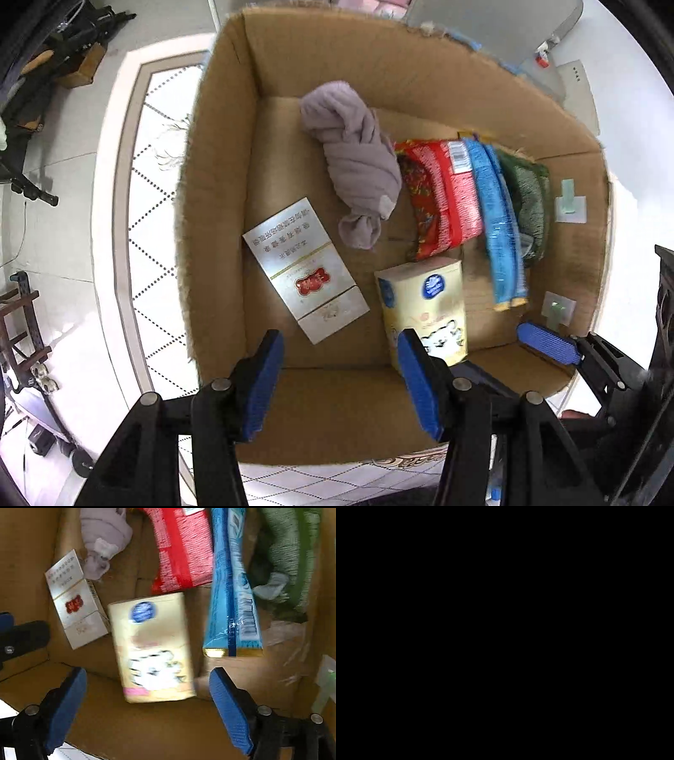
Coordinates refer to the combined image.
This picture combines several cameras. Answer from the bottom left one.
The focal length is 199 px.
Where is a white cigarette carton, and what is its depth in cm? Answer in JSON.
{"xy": [76, 599], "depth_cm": 20.3}
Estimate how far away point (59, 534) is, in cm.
21.5
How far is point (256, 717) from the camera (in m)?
0.065
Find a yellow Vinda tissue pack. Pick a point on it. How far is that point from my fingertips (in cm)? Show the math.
Where the fingertips would meet: pixel (148, 672), depth: about 12.9 cm
Yellow Vinda tissue pack: pixel (152, 646), depth: about 15.3 cm
Ahead = object depth - fingertip depth = 15.3 - 12.9 = 2.4 cm
Right of the fingertips: about 0.3 cm
Down from the fingertips: about -1.4 cm
Distance = sqrt(ahead^2 + right^2 + down^2) = sqrt(2.4^2 + 0.3^2 + (-1.4)^2) = 2.8 cm
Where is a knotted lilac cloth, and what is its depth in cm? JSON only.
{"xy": [100, 517], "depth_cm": 15.3}
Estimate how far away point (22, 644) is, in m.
0.100
